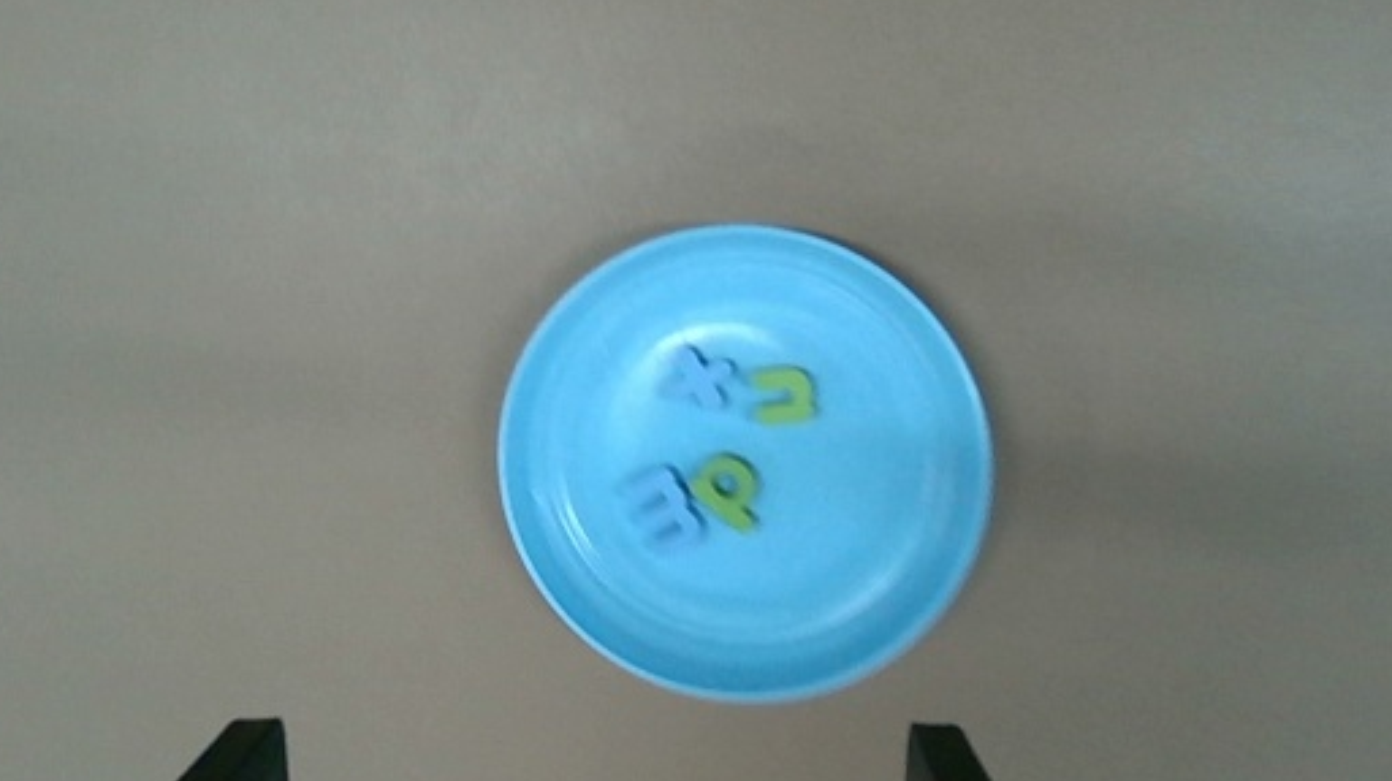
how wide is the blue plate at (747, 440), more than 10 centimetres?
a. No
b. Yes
b.
